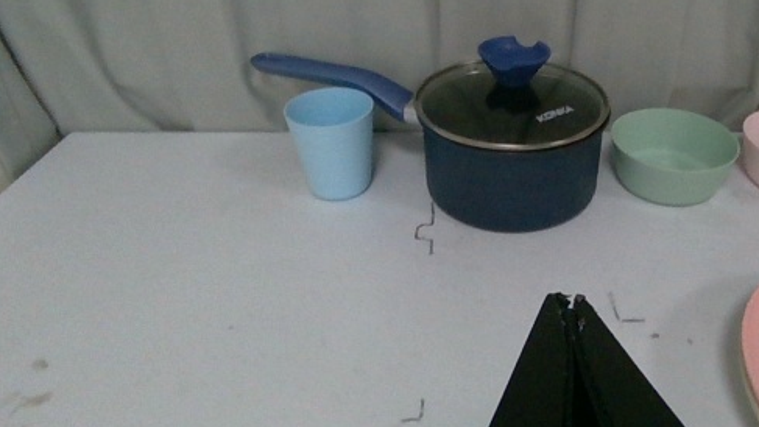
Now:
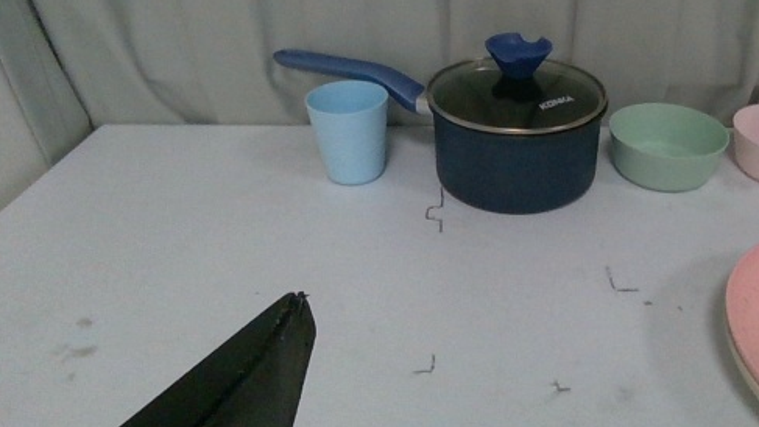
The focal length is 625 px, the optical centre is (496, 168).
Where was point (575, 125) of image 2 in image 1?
[576, 139]
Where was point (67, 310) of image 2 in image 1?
[22, 349]
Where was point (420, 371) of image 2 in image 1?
[407, 420]
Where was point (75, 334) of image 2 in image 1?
[29, 377]
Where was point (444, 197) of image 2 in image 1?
[435, 213]
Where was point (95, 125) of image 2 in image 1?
[63, 133]
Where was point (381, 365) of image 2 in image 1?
[365, 412]
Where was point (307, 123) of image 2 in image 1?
[288, 133]
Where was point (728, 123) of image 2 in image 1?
[737, 129]
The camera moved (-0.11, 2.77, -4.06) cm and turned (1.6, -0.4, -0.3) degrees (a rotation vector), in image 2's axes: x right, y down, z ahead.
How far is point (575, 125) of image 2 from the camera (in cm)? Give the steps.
Match in image 1: (576, 139)
Lens distortion: small
With the camera's turn undone = (576, 139) rotated by (-1.6, 0.4, 0.3) degrees = (580, 157)
Disparity in y = 157 - 125 = 32 px
Pixels from centre = 157 - 168 = -11 px
Depth = (focal length × move down - pixels from centre × move ahead) / disparity = (625 × 2.77 - (-11) × (-4.06)) / 32 = (1731.25 - 44.66) / 32 = 1686.59 / 32 = 52.7 cm
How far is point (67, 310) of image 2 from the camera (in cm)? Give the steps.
Match in image 1: (22, 349)
Lens distortion: small
With the camera's turn undone = (22, 349) rotated by (-1.6, 0.4, 0.3) degrees = (24, 365)
Disparity in y = 365 - 310 = 55 px
Pixels from centre = 365 - 168 = 197 px
Depth = (focal length × move down - pixels from centre × move ahead) / disparity = (625 × 2.77 - 197 × (-4.06)) / 55 = (1731.25 - (-799.82)) / 55 = 2531.07 / 55 = 46.0 cm
